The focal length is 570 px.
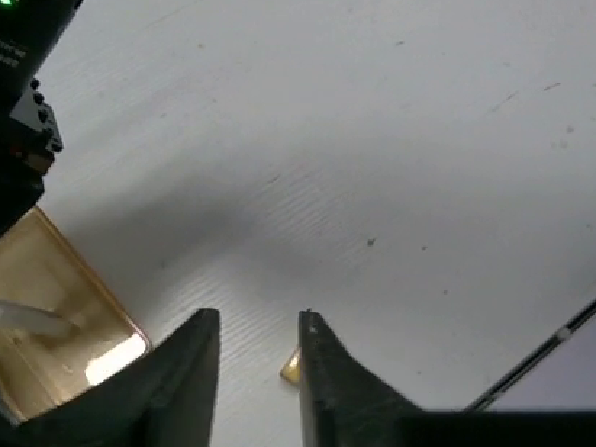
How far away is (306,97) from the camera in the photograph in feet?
1.495

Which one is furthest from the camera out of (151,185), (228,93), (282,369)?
(228,93)

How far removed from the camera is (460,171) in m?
0.437

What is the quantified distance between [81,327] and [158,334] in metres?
0.053

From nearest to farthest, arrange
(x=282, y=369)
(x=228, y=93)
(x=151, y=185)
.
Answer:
1. (x=282, y=369)
2. (x=151, y=185)
3. (x=228, y=93)

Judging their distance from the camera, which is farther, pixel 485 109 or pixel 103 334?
pixel 485 109

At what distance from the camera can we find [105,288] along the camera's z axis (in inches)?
15.39

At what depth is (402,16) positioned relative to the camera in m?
0.489

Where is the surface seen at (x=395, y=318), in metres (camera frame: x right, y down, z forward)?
(0.067, 0.066, 0.393)

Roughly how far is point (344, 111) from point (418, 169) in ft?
0.241

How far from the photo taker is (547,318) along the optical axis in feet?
1.306

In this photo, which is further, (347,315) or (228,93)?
(228,93)

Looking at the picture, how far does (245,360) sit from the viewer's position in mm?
378

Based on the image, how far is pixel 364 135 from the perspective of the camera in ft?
1.461

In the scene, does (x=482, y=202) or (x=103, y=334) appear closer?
(x=103, y=334)

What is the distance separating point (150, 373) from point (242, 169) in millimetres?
341

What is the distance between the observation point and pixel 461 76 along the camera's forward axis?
1.540ft

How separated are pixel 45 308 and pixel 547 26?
45.6 cm

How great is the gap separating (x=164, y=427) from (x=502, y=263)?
0.370 meters

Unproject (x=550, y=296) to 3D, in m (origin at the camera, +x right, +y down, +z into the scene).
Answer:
(0.178, 0.052, 0.404)

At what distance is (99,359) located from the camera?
1.224ft

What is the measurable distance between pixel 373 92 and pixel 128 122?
7.61 inches

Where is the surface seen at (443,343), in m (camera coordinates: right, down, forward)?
(0.099, 0.082, 0.388)
